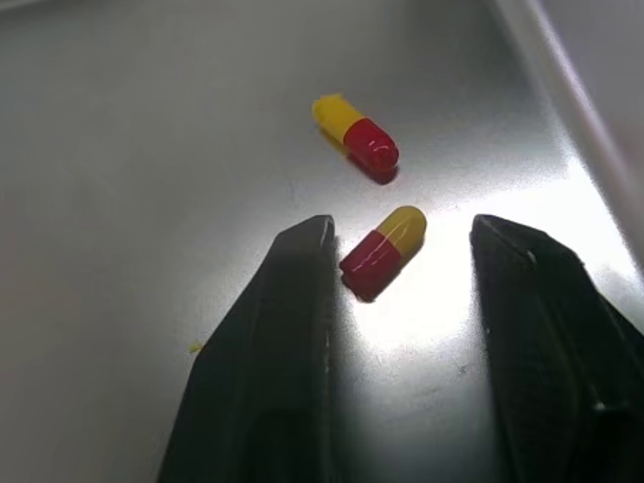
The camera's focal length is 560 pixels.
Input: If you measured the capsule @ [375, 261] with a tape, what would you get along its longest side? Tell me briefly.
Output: It's 2 centimeters long.
